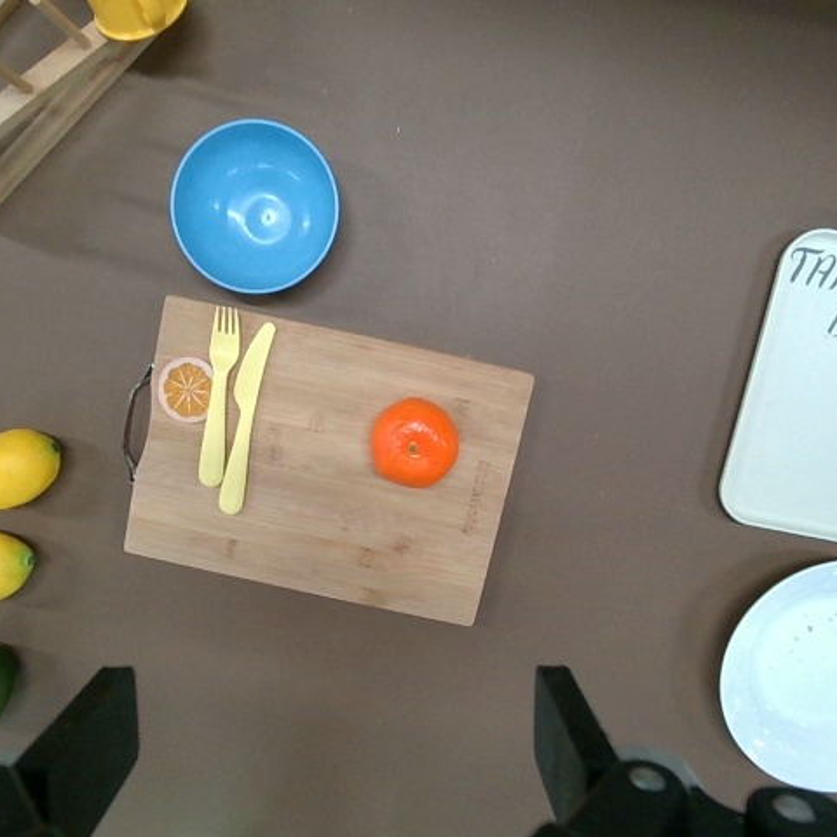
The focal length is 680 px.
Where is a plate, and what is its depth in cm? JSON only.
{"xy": [825, 679], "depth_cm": 63.0}
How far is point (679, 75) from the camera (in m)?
0.57
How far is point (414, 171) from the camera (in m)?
0.58
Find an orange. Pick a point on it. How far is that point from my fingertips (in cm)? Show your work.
Where the fingertips would meet: at (337, 681), depth ~ 16.4 cm
Orange: at (415, 436), depth ~ 54.3 cm
Forward = object depth - fingertip depth = 54.3 - 16.4 = 37.9 cm
Right of the fingertips ~ 3.9 cm
Down from the fingertips ~ -5.4 cm
Total distance = sqrt(forward**2 + right**2 + down**2) = sqrt(37.9**2 + 3.9**2 + (-5.4)**2) = 38.5 cm
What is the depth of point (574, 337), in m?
0.60
